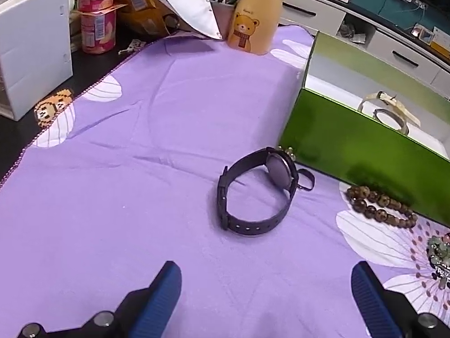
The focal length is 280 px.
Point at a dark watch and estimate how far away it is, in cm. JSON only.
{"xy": [283, 172], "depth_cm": 21.4}
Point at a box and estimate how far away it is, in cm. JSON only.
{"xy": [441, 171], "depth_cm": 21.9}
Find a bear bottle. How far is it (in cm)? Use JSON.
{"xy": [258, 10], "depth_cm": 33.4}
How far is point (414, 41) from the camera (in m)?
1.545
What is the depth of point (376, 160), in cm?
23.2
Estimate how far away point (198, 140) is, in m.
0.238
